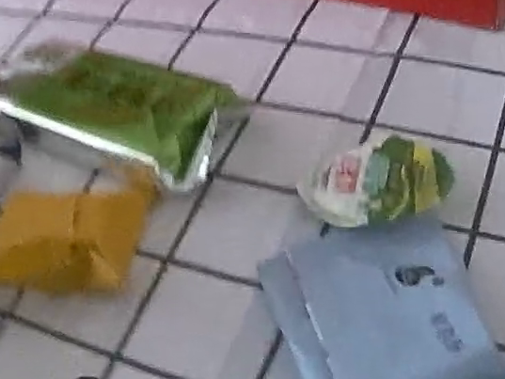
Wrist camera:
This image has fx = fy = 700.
Query: From the viewpoint of someone standing in front of the camera but facing toward the lens, on which side, right or left, does the pale blue pack @ 403,334 sit relative to the yellow packet @ 65,234?
[1] left
[2] right
Result: [1]
Query: If the arms must not cross, with one working from the image's left and the other from its right, which object goes to the right arm, the long green pack @ 120,107 or the pale blue pack @ 403,334?
[1] the pale blue pack
[2] the long green pack
Result: [1]
Query: If you covered the half of the photo that doesn't show the yellow packet @ 65,234, which half would stay visible, right or left?
[1] right
[2] left
Result: [2]
